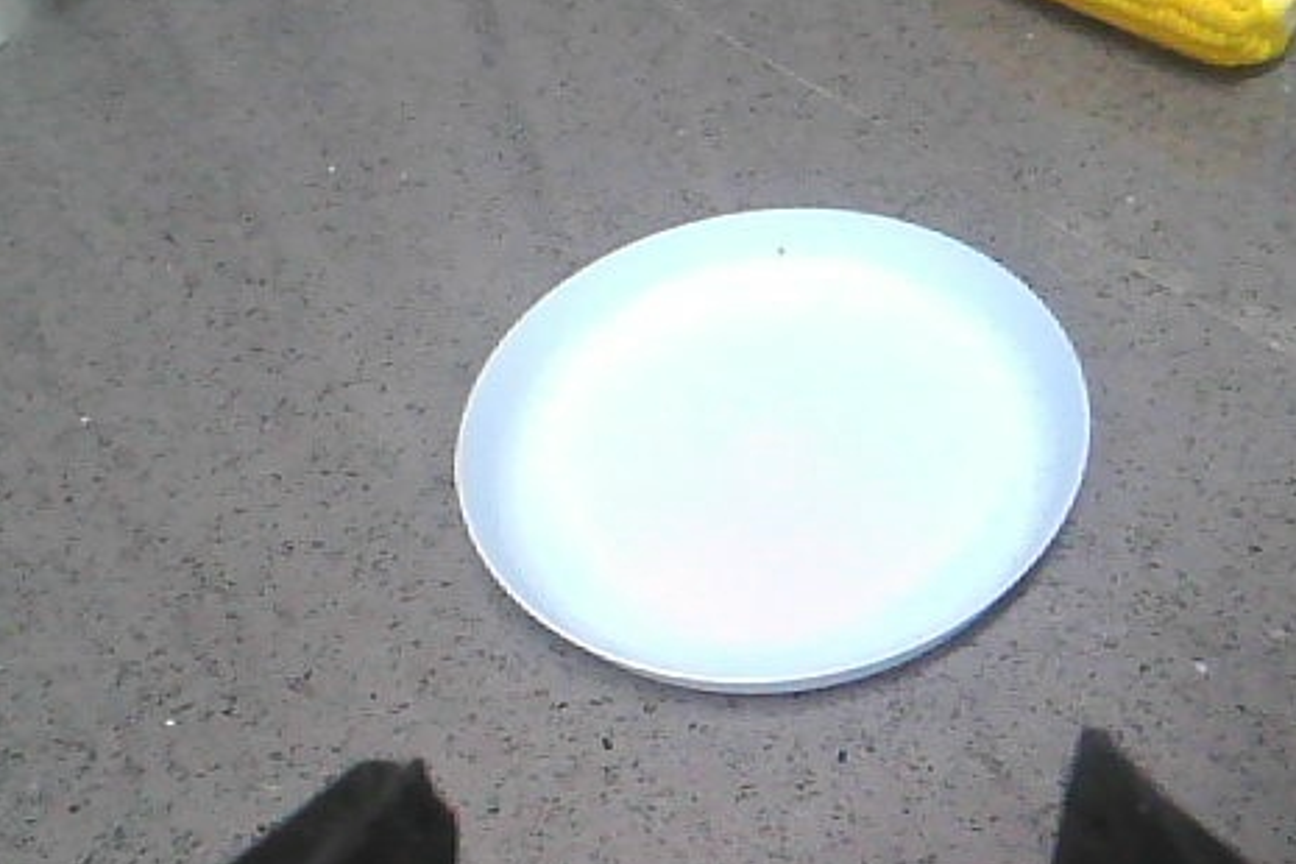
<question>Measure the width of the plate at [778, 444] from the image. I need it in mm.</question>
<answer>182</answer>
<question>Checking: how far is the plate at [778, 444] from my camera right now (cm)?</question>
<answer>41.2</answer>
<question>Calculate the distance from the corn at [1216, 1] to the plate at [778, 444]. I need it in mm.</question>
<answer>230</answer>
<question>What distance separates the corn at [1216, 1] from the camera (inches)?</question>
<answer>18.8</answer>
